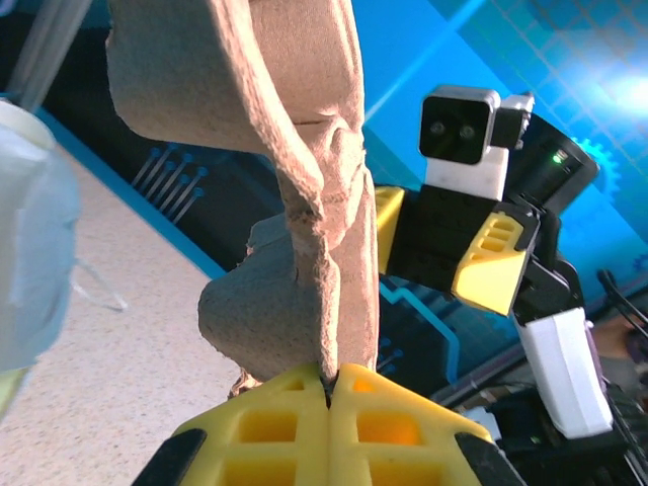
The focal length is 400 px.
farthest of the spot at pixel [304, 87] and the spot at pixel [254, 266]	The spot at pixel [254, 266]
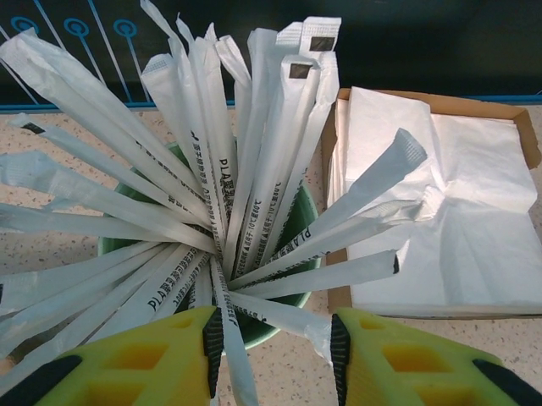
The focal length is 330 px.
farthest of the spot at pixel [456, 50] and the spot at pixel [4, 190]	The spot at pixel [456, 50]
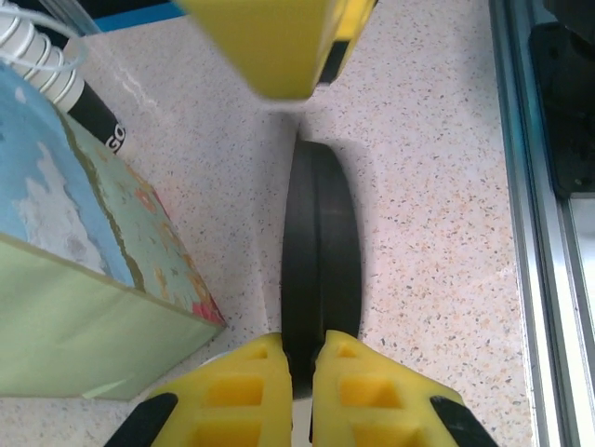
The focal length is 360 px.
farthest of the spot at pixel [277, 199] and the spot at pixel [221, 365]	The spot at pixel [277, 199]
